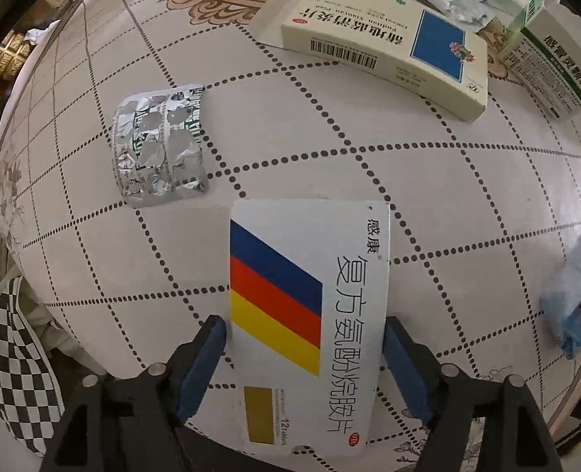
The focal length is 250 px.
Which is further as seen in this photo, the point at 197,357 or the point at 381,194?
the point at 381,194

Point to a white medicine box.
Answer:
(310, 313)

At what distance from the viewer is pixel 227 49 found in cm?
12.8

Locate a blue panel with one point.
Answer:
(439, 45)

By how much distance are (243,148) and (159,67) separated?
0.332 ft

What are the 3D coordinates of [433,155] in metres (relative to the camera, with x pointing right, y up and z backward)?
(0.077, 0.045, -0.117)

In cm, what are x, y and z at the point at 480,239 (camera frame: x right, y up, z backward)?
(10.7, 0.0, -11.5)

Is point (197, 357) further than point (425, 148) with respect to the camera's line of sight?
No

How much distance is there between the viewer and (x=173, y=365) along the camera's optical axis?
73 mm

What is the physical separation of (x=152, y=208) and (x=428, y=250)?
0.15 metres

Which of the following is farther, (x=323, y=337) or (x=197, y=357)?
(x=323, y=337)

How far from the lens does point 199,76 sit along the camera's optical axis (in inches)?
5.08

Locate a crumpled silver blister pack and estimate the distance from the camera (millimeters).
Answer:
(160,142), 122 millimeters

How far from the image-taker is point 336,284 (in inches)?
4.16

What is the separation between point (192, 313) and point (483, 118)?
212mm

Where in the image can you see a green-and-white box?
[562,74]

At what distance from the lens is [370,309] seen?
10.4 cm

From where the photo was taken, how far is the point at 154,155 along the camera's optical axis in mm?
123

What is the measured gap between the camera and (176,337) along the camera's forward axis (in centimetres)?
12.9

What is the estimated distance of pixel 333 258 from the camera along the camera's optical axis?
0.349 ft

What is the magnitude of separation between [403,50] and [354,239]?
0.344ft
